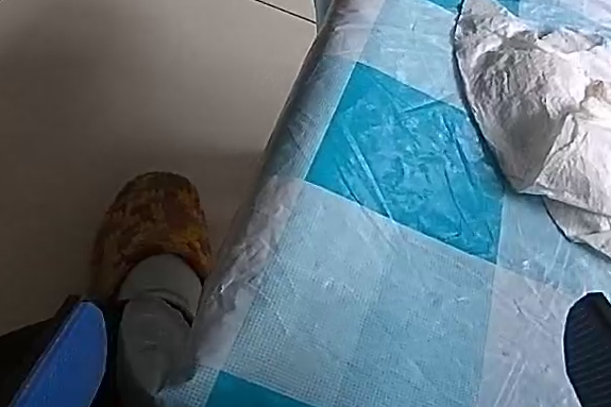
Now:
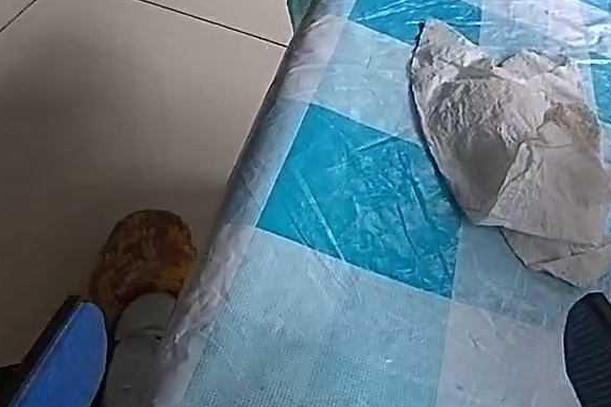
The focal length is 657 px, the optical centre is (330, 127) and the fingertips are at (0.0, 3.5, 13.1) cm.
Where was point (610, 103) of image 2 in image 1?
out of view
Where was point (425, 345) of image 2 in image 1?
[471, 309]
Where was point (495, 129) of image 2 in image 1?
[540, 99]
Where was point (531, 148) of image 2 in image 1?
[576, 120]
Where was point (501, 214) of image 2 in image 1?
[545, 183]
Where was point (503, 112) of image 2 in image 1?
[547, 83]
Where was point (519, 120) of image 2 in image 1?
[562, 92]
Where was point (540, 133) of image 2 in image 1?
[584, 106]
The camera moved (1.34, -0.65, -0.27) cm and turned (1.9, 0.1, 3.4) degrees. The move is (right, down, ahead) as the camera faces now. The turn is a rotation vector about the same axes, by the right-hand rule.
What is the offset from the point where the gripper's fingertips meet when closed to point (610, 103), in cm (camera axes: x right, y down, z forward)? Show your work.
In image 1: out of view, so can't triangulate
Estimated depth ≈ 26.6 cm
Right of the camera ≈ 12.1 cm
Down from the camera ≈ -1.0 cm
Offset = (right, down, depth) − fingertips = (12.1, -1.0, 26.6) − (0.0, 3.5, 13.1) = (12.1, -4.5, 13.5) cm
Between the fingers? no
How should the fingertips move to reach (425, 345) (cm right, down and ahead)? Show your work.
In image 1: (471, 309)
Lens distortion: small
With the camera's turn undone = (471, 309) rotated by (-1.9, -0.1, -3.4) degrees = (482, 324)
Disparity in x = 482 − 425 = 57 px
Pixels from centre = 482 − 330 = 152 px
Depth = (focal length × move right − pixels from centre × move ahead) / disparity = (657 × 1.34 − 152 × (-0.27)) / 57 = (880.38 − (-41.04)) / 57 = 921.42 / 57 = 16.2 cm
Right of the camera ≈ 2.5 cm
Down from the camera ≈ 5.6 cm
Offset = (right, down, depth) − fingertips = (2.5, 5.6, 16.2) − (0.0, 3.5, 13.1) = (2.5, 2.1, 3.1) cm
Between the fingers? no
